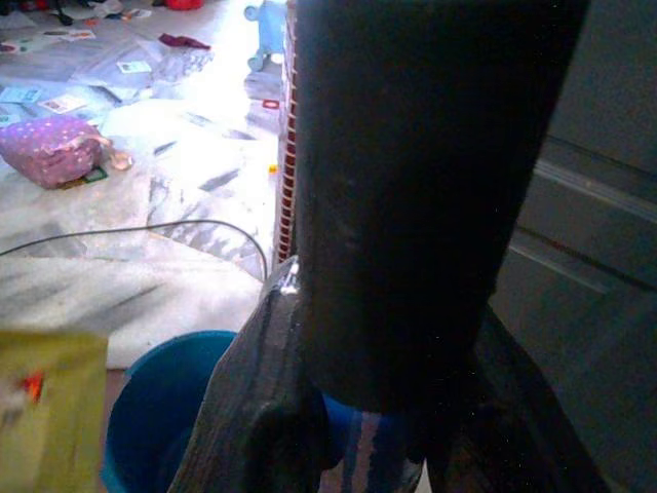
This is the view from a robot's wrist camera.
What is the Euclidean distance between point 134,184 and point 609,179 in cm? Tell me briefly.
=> Roughly 118.0 centimeters.
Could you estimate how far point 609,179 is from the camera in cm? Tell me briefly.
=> 43.6 centimeters, roughly.
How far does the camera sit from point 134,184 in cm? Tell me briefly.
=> About 122.2 centimeters from the camera.
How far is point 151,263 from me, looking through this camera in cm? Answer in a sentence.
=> The depth is 102.3 centimeters.
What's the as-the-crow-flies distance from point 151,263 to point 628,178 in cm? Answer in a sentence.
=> I'd say 96.6 centimeters.
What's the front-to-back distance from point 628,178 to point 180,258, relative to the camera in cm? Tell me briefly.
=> 62.3 centimeters behind.
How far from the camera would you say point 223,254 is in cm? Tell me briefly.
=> Roughly 107.6 centimeters.
